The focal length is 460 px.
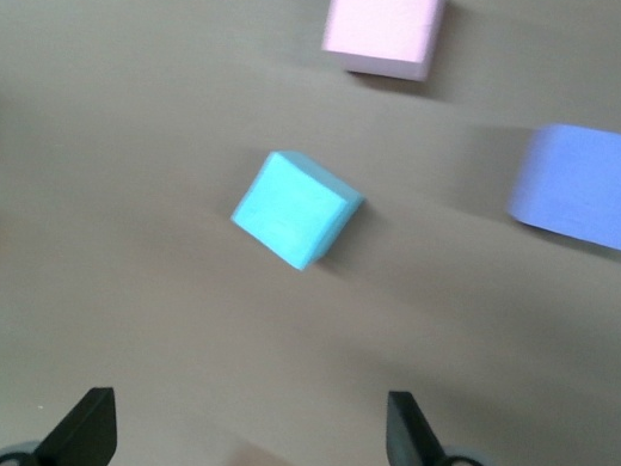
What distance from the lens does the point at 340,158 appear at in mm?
370

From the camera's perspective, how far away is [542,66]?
321 millimetres

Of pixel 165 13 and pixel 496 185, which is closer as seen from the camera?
pixel 496 185

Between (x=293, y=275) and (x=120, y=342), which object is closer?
(x=293, y=275)

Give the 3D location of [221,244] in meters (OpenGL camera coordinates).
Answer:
(-0.080, -0.010, -0.410)

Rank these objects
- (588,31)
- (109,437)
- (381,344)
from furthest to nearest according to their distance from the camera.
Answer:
(381,344)
(588,31)
(109,437)

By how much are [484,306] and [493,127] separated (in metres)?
0.131

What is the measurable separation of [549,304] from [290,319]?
0.199 meters

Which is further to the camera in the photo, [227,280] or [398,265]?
[227,280]

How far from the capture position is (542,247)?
0.336 m

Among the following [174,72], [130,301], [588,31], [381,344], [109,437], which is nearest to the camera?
[109,437]

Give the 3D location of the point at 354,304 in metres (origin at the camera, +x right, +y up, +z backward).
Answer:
(0.035, -0.058, -0.381)

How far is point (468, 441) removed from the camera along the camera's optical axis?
367mm

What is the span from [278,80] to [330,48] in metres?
0.091

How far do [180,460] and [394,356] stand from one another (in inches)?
9.69

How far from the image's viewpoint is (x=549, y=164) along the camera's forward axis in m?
0.272

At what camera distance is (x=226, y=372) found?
0.424 meters

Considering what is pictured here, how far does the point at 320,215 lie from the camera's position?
31.3cm

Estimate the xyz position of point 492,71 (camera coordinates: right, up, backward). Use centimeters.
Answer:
(12.8, 11.4, -33.1)

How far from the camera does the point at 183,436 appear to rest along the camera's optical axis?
447mm

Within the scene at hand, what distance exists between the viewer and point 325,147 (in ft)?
1.223

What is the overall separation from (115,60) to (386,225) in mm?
291

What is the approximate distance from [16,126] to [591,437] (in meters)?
0.585
